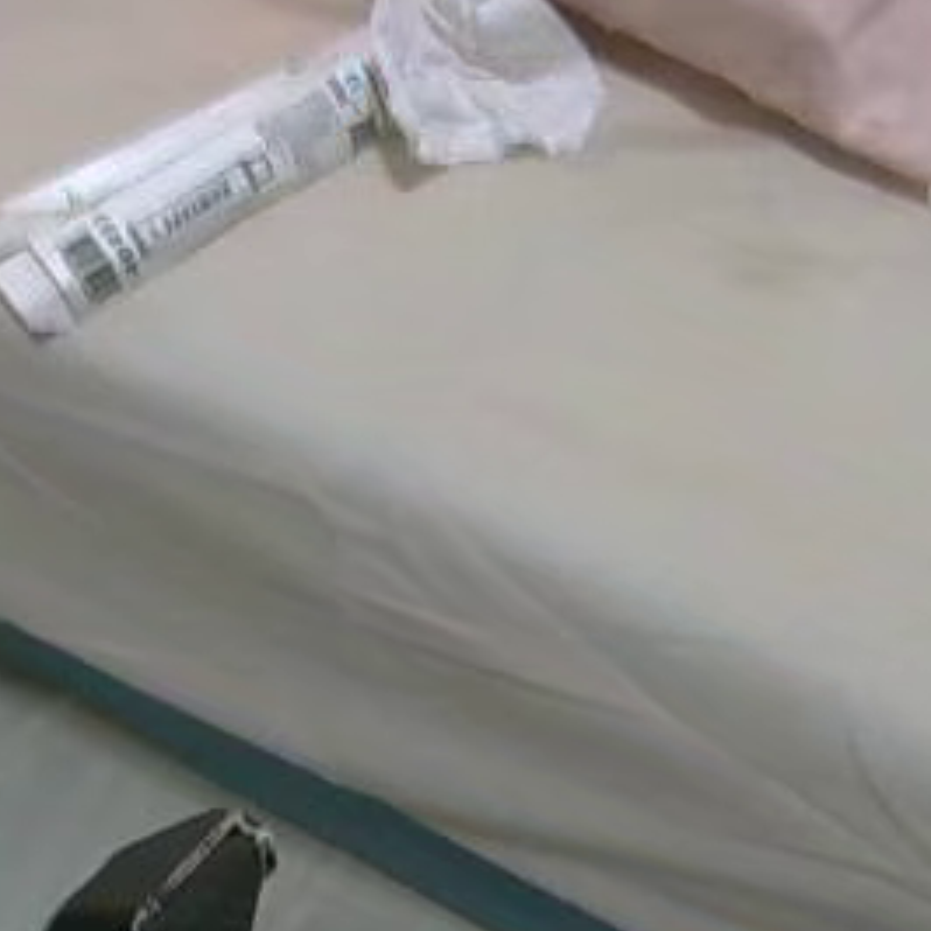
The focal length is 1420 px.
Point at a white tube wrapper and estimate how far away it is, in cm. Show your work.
Pixel: (470, 68)
Opposite edges: (49, 178), (543, 1)
Span in the image = sqrt((543 - 49)**2 + (178 - 1)**2) = 525 px
True span ~ 15.3 cm
Depth = focal length * true span / span in the image = 1420 * 15.3 / 525 = 41.4 cm
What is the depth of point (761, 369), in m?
0.397
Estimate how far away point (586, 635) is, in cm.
37.7
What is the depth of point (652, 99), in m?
0.436
